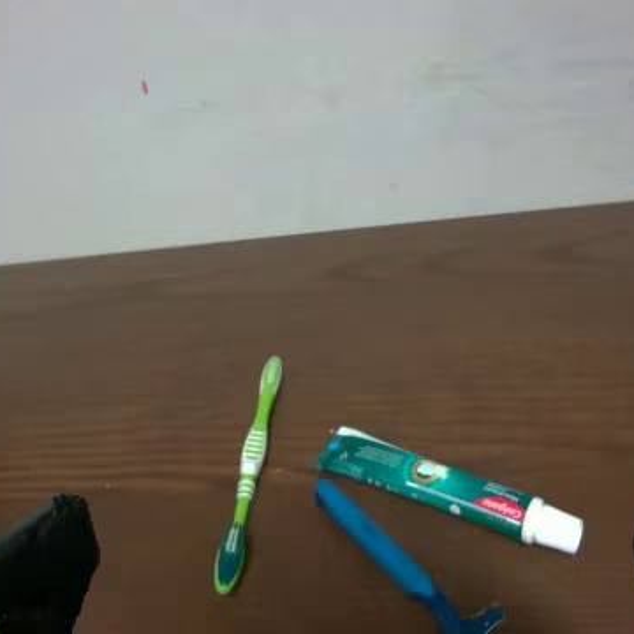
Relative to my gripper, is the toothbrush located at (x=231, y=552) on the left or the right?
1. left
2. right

1

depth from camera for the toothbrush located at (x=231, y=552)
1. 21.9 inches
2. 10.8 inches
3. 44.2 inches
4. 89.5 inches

2

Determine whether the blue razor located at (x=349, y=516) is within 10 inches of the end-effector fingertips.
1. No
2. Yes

2

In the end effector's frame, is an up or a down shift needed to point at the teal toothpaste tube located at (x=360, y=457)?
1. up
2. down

2

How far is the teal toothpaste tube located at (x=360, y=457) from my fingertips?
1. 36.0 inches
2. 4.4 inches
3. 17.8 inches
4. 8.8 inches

4

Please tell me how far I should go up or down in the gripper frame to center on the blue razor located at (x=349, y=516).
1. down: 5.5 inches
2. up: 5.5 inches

1

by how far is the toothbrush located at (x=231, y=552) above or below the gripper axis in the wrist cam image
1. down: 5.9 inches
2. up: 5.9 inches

1

